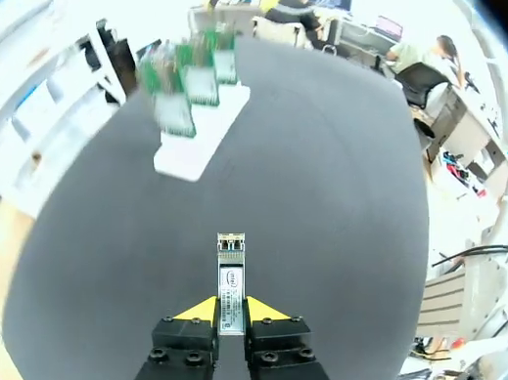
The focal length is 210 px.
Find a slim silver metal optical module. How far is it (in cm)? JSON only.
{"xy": [231, 243], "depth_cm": 11.7}
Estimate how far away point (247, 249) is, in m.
0.233
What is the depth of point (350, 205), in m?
0.246
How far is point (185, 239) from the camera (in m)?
0.244
